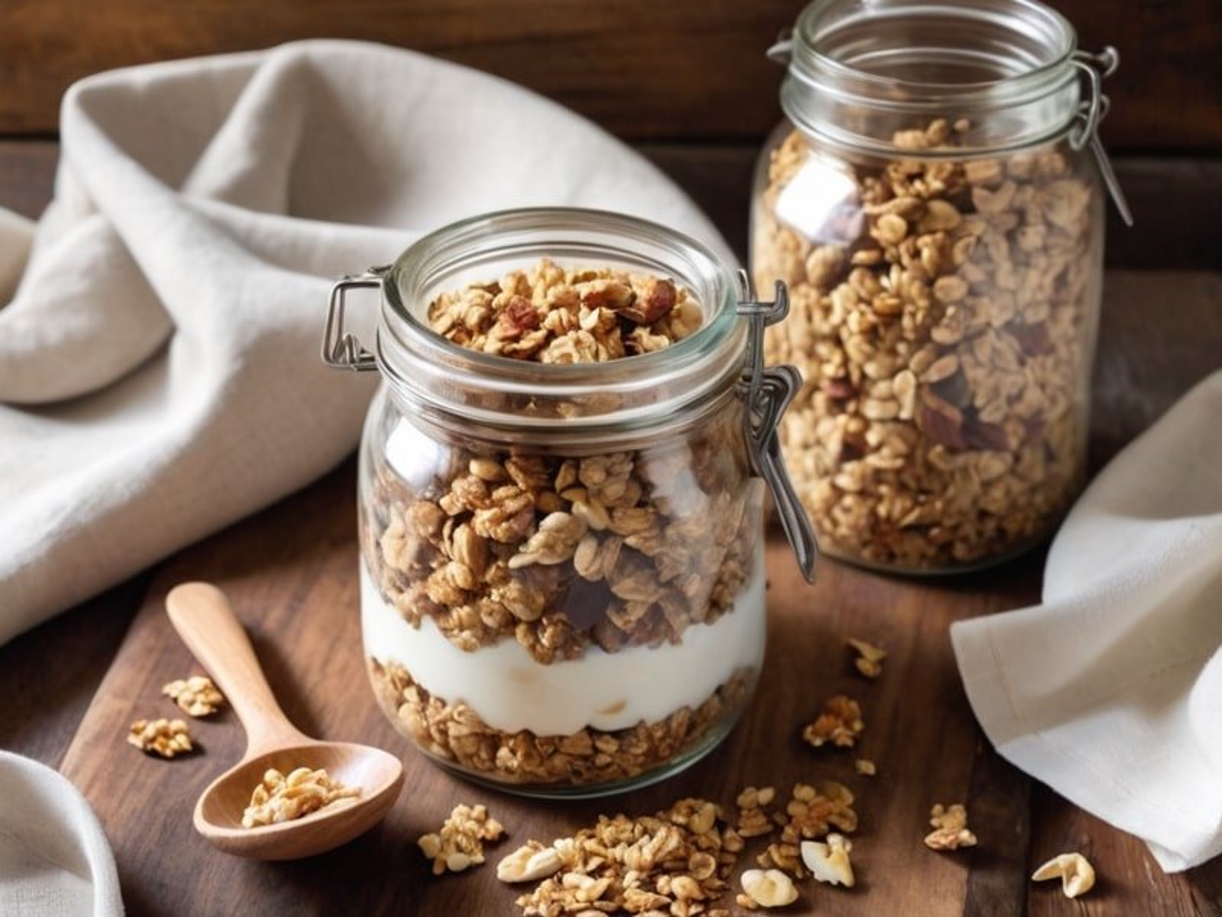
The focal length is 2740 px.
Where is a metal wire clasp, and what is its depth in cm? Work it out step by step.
Position in the image: (769, 414)
Edges: (744, 271), (808, 580)
Apparent size = sqrt((808 - 744)**2 + (580 - 271)**2) = 316 px
Actual size ~ 7.4 cm
Distance from the camera = focal length * actual size / apparent size = 2740 * 7.4 / 316 = 64.2 cm
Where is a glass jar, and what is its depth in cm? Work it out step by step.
Position in the image: (562, 508)
Edges: (549, 210), (576, 792)
Apparent size = sqrt((576 - 549)**2 + (792 - 210)**2) = 583 px
Actual size ~ 13.4 cm
Distance from the camera = focal length * actual size / apparent size = 2740 * 13.4 / 583 = 63.0 cm
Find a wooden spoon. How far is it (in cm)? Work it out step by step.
Position in the image: (272, 745)
Edges: (177, 586), (333, 845)
Apparent size = sqrt((333 - 177)**2 + (845 - 586)**2) = 302 px
Actual size ~ 7.2 cm
Distance from the camera = focal length * actual size / apparent size = 2740 * 7.2 / 302 = 65.3 cm
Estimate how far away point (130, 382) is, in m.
0.797
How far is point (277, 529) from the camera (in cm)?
76.0
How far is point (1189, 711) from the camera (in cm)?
66.4
